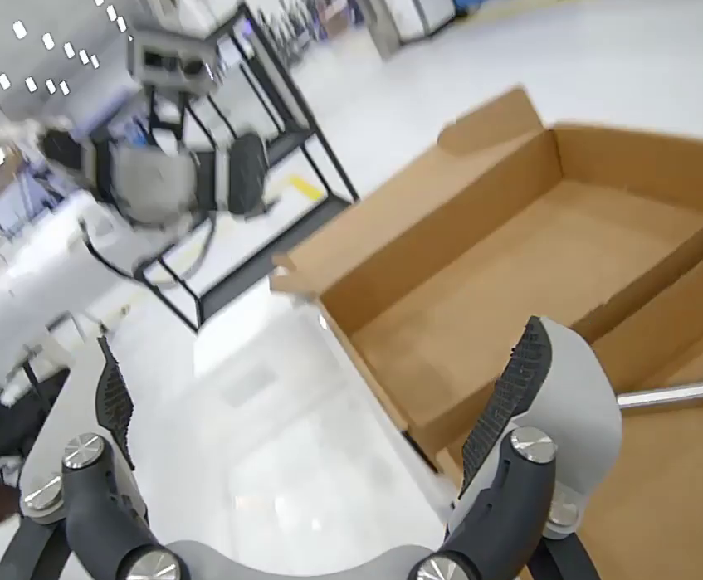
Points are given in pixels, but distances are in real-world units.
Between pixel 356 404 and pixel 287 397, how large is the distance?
0.07 metres

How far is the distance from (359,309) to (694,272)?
0.29 m

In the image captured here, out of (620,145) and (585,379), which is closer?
(585,379)

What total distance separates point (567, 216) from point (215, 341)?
509 mm

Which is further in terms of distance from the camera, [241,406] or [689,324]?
[241,406]

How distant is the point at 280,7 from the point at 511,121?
514.9 cm

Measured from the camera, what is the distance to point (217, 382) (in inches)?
14.50

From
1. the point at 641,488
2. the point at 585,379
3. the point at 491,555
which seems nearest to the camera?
the point at 491,555

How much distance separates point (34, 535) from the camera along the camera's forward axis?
0.224 feet

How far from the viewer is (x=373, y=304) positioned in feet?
1.49

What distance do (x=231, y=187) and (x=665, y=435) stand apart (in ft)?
1.06

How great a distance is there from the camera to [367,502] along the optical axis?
1.023ft

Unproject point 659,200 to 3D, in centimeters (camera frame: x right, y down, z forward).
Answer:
(28.0, -8.1, 38.1)

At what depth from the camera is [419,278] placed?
1.517 feet

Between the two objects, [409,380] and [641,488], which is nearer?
[641,488]

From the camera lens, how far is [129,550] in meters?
0.06

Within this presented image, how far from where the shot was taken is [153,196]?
28.6 cm

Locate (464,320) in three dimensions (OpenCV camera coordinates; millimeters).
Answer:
(105, 33, 396)

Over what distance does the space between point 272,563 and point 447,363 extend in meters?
0.23

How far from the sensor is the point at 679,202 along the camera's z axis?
14.35 inches

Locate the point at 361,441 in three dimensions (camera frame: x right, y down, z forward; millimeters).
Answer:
(5, 139, 355)

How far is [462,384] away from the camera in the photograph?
1.134 feet

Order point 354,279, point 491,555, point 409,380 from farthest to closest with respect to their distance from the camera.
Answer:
point 354,279 > point 409,380 > point 491,555
